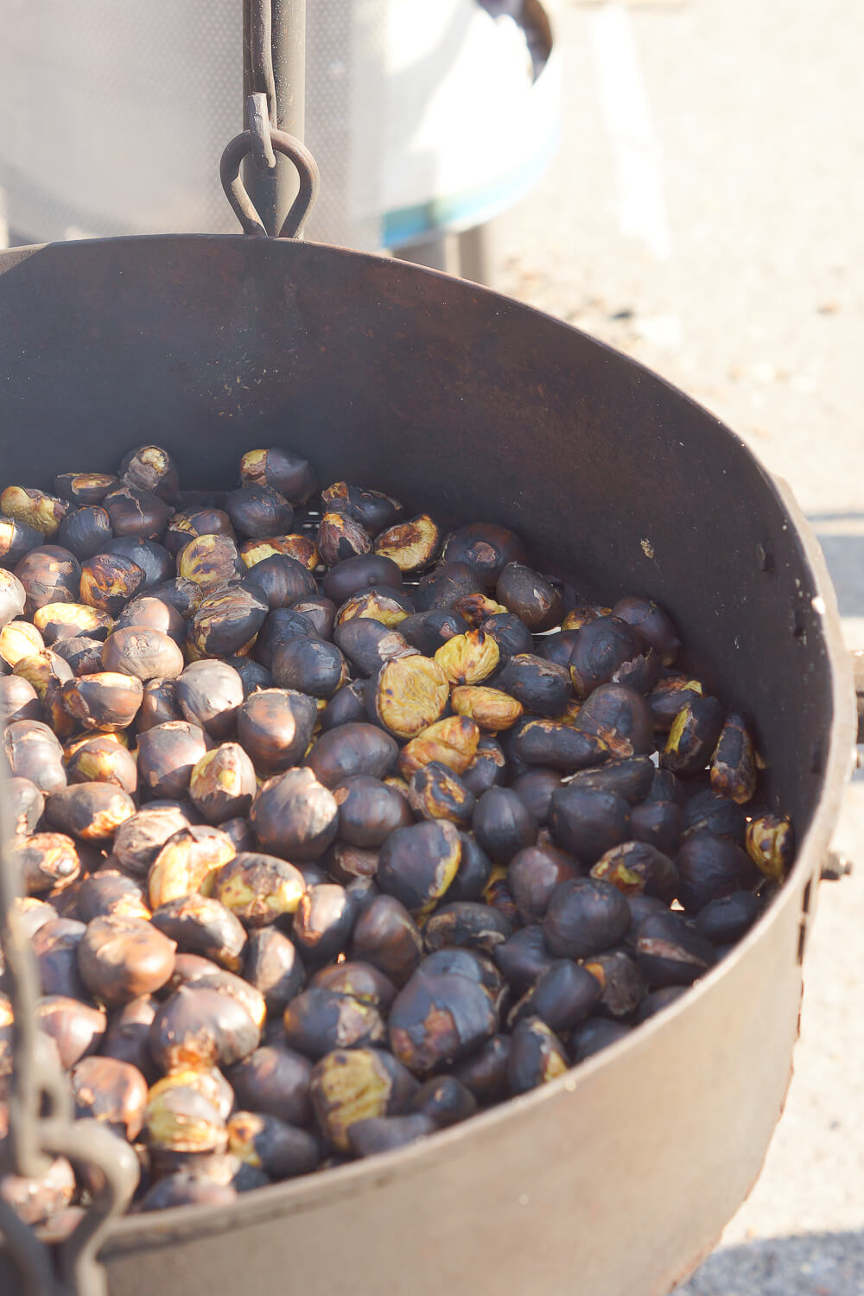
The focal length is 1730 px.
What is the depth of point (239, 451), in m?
0.783
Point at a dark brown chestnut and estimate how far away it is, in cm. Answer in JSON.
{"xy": [358, 1090], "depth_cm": 50.9}
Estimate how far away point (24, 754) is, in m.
0.610
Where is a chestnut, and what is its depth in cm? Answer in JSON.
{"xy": [201, 1031], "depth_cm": 51.3}
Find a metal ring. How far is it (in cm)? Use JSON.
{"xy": [244, 199], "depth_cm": 66.4}
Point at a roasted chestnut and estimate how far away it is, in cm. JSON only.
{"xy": [584, 918], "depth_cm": 54.3}
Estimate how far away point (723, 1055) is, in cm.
46.5
